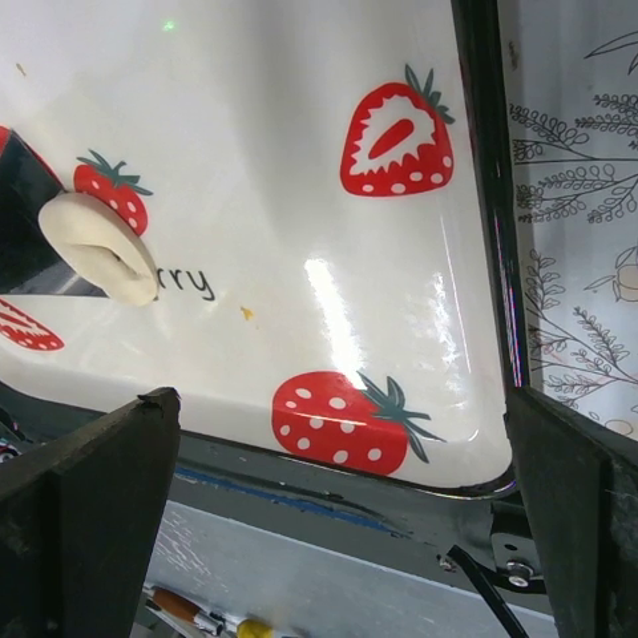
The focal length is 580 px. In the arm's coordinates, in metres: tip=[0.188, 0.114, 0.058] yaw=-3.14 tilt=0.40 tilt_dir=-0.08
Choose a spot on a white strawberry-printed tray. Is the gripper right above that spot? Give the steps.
White strawberry-printed tray: pixel (251, 122)
Spot straight below the gripper: (408, 265)
Gap right in the picture: about -0.051 m
Gap up in the picture: about 0.038 m
Picture right, in the arm's axes = (cos(yaw), sin(yaw)) = (cos(-3.14), sin(-3.14)) = (-1.000, -0.002)
Picture up, in the arm's axes = (-sin(yaw), cos(yaw)) = (0.002, -1.000)
Move = gap right * picture right + gap up * picture up = -0.051 * (-1.000, -0.002) + 0.038 * (0.002, -1.000) = (0.051, -0.038) m
New position = tip + move = (0.188, 0.114) + (0.051, -0.038) = (0.239, 0.076) m
Length of the move = sqrt(0.051^2 + (-0.038)^2) = 0.064 m
Lined up (within 0.02 m)? 0.064 >= 0.02, so no
